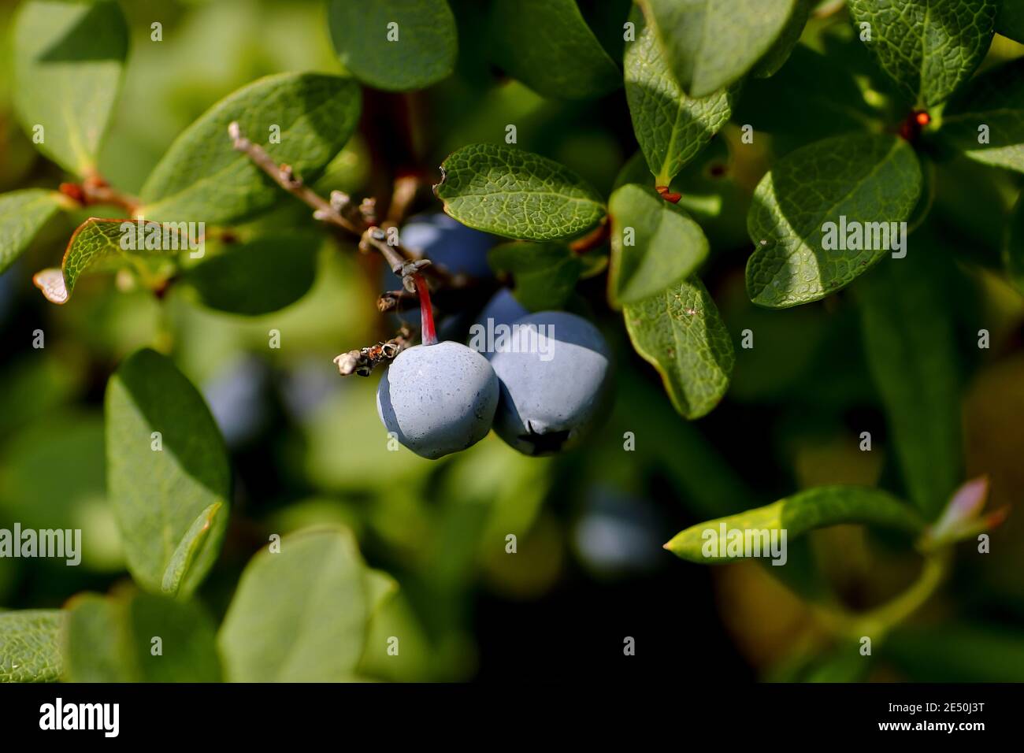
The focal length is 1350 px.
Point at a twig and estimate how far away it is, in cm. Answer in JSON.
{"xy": [291, 181], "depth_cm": 9.7}
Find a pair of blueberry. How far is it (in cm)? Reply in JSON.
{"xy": [500, 389], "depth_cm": 9.2}
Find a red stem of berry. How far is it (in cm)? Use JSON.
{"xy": [425, 310], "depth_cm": 8.9}
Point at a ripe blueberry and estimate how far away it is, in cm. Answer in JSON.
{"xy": [551, 382], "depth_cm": 9.0}
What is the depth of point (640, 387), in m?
0.132
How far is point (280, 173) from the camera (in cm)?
9.7
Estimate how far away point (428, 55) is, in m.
0.093
